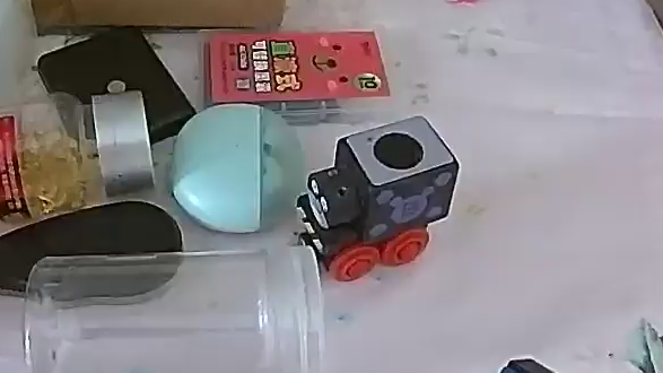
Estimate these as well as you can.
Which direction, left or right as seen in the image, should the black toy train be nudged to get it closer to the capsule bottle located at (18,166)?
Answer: left
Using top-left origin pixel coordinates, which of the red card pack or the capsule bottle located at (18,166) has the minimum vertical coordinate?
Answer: the red card pack
